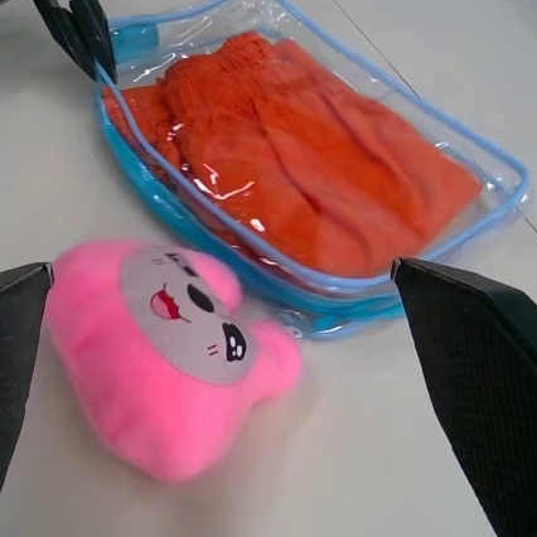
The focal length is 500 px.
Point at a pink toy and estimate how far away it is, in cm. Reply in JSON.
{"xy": [168, 372], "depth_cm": 16.3}
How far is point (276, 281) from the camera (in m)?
0.234
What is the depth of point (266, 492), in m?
0.193
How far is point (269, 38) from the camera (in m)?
0.414
